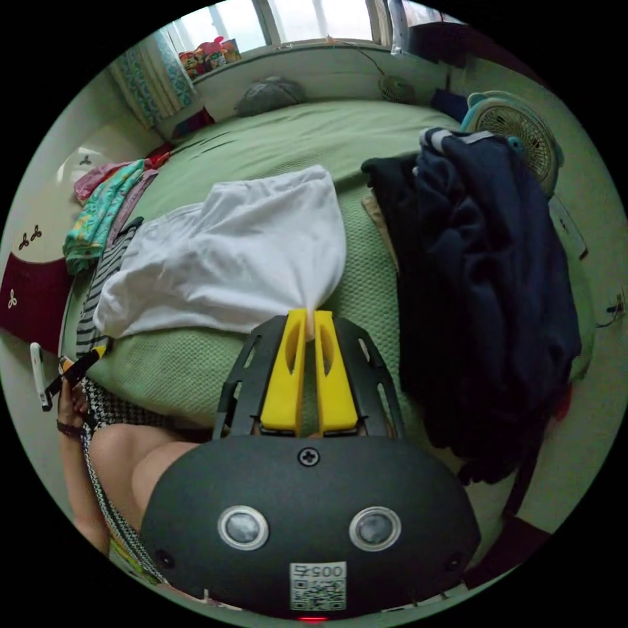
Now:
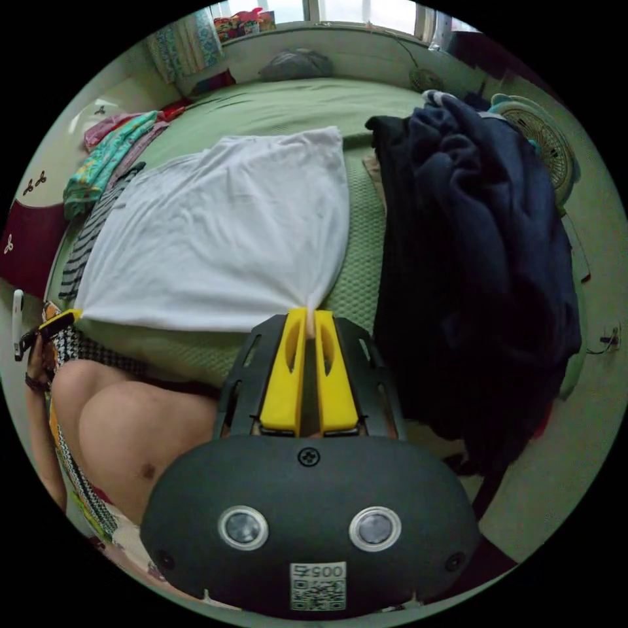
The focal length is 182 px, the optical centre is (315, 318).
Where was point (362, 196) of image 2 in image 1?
[369, 246]
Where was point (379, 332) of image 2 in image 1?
[405, 377]
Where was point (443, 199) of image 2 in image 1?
[457, 289]
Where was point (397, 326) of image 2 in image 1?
[420, 374]
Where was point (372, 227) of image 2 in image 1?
[384, 278]
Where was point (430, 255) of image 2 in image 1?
[446, 329]
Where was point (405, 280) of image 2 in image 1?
[425, 343]
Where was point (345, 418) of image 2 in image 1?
on the gripper
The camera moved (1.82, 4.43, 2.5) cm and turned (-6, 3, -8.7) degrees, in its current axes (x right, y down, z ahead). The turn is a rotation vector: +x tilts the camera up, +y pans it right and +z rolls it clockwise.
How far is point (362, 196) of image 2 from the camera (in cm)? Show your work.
Match in image 1: (369, 246)
Lens distortion: too large to triangulate
Estimated depth ≈ 19.6 cm
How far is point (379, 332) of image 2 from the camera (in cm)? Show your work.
Match in image 1: (405, 377)
Lens distortion: too large to triangulate
Estimated depth ≈ 16.3 cm
